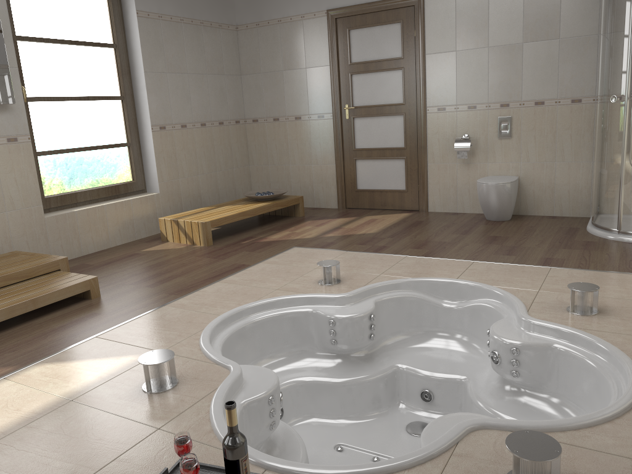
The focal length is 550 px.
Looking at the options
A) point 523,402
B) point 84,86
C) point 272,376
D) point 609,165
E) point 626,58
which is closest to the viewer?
point 272,376

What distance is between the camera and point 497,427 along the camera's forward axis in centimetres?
186

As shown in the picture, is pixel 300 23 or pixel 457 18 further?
pixel 300 23

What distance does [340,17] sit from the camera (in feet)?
18.8

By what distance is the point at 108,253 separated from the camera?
4.80 metres

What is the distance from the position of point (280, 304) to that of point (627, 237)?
106 inches

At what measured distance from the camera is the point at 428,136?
5.54 meters

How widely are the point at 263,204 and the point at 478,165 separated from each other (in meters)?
2.16

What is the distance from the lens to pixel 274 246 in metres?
4.66

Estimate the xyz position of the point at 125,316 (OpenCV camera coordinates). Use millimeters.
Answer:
(-1117, 465, 3210)

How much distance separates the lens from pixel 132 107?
536 cm

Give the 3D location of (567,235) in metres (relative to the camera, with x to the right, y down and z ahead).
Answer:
(2.01, -0.01, 4.38)

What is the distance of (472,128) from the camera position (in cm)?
530

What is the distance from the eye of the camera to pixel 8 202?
166 inches

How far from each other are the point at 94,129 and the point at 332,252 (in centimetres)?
253

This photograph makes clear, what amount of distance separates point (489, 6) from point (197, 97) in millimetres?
3067

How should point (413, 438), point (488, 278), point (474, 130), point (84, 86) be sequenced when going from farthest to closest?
point (474, 130) → point (84, 86) → point (488, 278) → point (413, 438)

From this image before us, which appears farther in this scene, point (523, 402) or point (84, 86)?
point (84, 86)

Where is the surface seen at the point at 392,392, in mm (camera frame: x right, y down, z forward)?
(448, 916, 3217)

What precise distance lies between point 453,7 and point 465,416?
4262 millimetres

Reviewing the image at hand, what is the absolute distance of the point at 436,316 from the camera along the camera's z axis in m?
3.44

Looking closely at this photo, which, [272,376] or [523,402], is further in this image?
[523,402]

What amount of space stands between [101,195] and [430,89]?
10.9 feet
